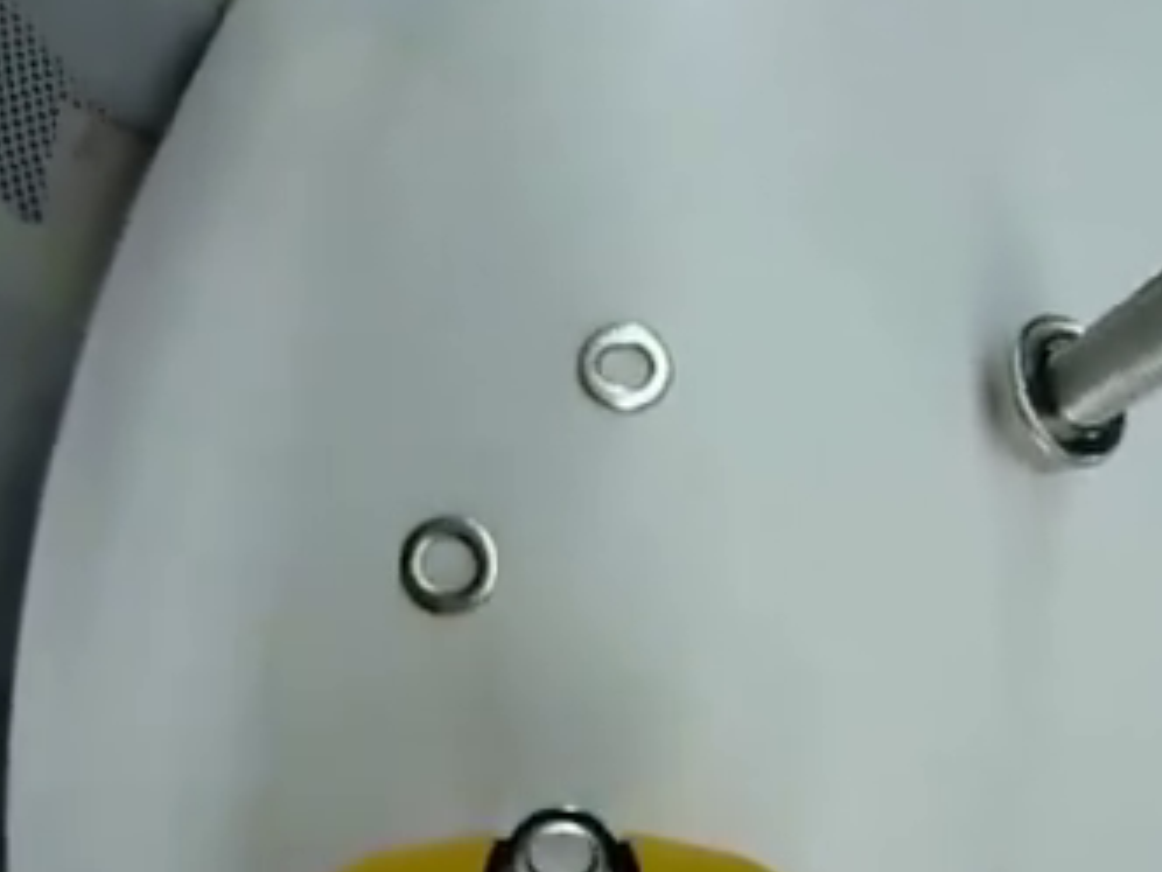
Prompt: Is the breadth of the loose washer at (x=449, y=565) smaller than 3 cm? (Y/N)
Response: Y

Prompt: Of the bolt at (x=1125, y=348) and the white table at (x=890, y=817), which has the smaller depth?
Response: the bolt

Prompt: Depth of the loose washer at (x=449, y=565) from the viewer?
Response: It's roughly 14.4 cm from the lens.

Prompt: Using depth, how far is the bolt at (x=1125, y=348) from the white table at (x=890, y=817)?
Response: ~10.5 cm

